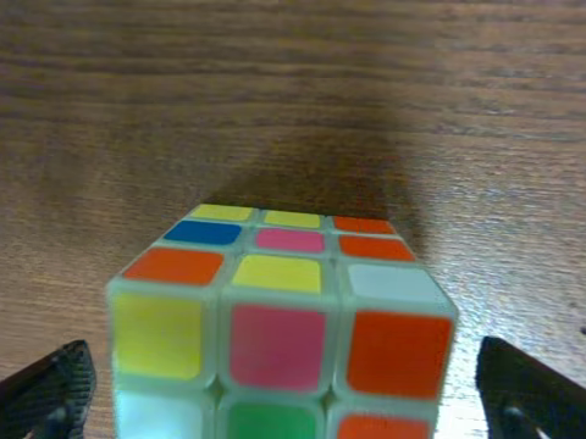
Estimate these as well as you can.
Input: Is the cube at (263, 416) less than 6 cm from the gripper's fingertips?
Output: yes
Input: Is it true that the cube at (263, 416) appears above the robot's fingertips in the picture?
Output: no
